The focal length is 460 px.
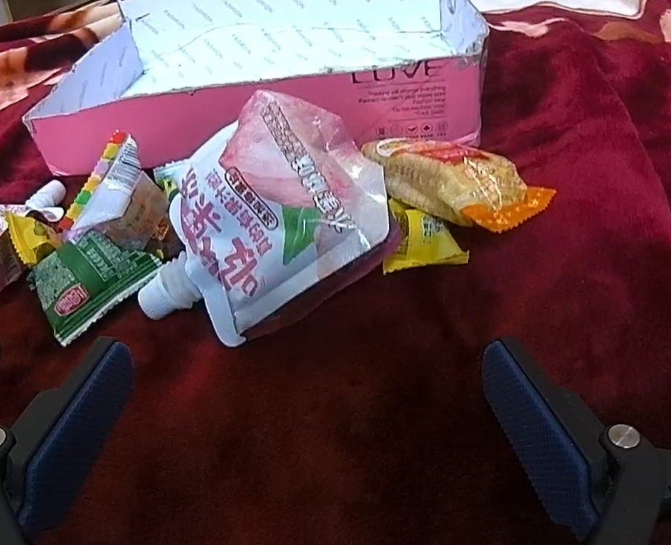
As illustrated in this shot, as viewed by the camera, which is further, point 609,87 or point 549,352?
point 609,87

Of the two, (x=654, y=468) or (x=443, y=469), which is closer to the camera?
(x=654, y=468)

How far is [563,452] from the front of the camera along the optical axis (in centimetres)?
7.3

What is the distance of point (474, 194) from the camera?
0.503ft

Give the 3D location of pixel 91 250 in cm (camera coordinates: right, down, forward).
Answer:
(-10.4, -0.7, 17.7)

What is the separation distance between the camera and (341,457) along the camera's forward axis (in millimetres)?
128

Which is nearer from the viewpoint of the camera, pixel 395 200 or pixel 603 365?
pixel 603 365

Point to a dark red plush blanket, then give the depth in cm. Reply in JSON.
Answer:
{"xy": [646, 173], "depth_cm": 16.7}

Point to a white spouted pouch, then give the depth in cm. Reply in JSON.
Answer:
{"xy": [272, 225], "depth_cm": 14.3}

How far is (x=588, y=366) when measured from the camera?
0.126 m

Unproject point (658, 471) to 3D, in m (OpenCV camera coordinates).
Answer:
(0.056, 0.037, 0.060)

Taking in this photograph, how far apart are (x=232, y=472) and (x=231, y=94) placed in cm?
17.1

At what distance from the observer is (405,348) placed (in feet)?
0.503

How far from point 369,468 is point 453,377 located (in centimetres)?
4.0

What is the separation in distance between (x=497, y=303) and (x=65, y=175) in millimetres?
274

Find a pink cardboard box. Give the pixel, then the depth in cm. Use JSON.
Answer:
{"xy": [196, 122], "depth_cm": 22.6}

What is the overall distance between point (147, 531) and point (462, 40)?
0.313 m

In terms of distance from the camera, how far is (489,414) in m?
0.132

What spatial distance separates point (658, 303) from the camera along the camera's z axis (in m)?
0.129

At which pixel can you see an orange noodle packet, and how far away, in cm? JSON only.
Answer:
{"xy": [450, 180], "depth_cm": 16.1}

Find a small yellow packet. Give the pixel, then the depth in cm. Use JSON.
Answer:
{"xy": [421, 241], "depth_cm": 17.6}

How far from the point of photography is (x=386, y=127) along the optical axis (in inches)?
8.72
